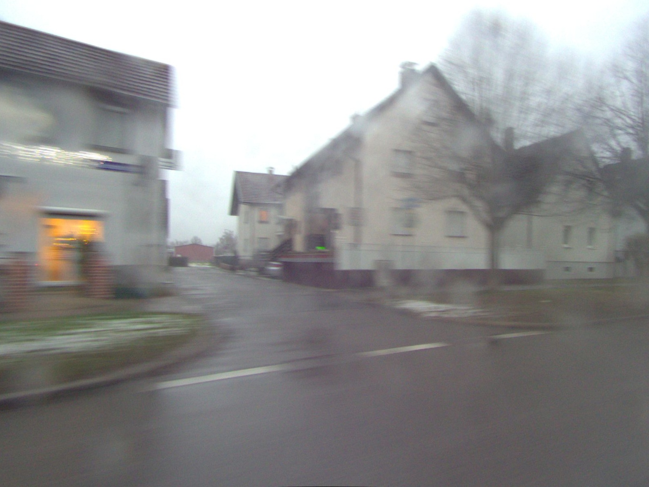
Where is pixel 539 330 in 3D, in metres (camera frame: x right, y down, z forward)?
(4.89, 1.89, 8.99)

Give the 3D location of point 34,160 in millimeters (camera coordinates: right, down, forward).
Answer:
(-8724, -2384, 12158)

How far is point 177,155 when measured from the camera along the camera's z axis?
1489 cm

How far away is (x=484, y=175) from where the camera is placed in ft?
42.7

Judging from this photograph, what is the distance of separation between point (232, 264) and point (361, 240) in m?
24.5

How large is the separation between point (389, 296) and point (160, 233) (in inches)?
324

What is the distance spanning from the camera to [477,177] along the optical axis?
1229 centimetres

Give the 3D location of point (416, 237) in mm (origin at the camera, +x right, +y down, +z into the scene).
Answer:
(4669, -310, 20164)

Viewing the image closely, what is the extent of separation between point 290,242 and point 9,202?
61.5ft

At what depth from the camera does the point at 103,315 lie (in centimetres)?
710

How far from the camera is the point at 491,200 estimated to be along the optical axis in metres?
13.1

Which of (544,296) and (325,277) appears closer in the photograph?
(544,296)

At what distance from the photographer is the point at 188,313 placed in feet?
26.0

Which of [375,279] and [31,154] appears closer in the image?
[31,154]

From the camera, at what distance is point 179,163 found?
1425cm

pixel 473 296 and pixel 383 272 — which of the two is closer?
pixel 473 296

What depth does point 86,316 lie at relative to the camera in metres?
7.08

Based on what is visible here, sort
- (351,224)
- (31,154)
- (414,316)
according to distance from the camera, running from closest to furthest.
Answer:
(414,316) < (31,154) < (351,224)

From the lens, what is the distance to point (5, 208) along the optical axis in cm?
1179

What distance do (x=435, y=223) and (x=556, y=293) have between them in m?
8.47

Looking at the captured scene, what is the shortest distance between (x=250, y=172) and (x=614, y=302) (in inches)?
1504

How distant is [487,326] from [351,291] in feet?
17.5

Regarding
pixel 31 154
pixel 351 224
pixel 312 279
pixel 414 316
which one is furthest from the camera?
pixel 312 279
